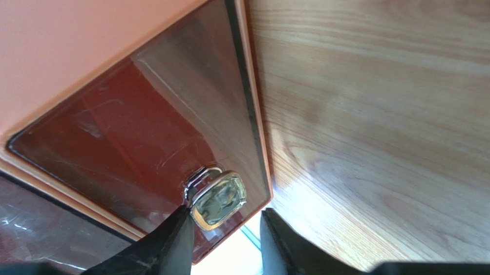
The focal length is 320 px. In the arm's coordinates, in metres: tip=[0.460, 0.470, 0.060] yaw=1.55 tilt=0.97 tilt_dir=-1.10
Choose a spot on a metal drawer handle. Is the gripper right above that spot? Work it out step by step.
Metal drawer handle: at (215, 199)
Spot straight below the gripper: (291, 161)
Offset right in the image ≈ -0.003 m
Offset up in the image ≈ 0.020 m, after correcting for the viewing angle (in raw pixels, the point is below the landing spot)
Image right, in the arm's axes = (cos(yaw), sin(yaw)) = (cos(1.55), sin(1.55)) = (0.021, 1.000)
Image up, in the arm's axes = (-sin(yaw), cos(yaw)) = (-1.000, 0.021)
Move = offset right · image right + offset up · image up = -0.003 · (0.021, 1.000) + 0.020 · (-1.000, 0.021) = (-0.020, -0.003) m
Goal = tip + move = (0.460, 0.470) + (-0.020, -0.003) = (0.440, 0.467) m
Length of the move = √((-0.020)² + (-0.003)²) = 0.02022 m
Lined up (within 0.02 m)? 0.02022 ≥ 0.02, so no
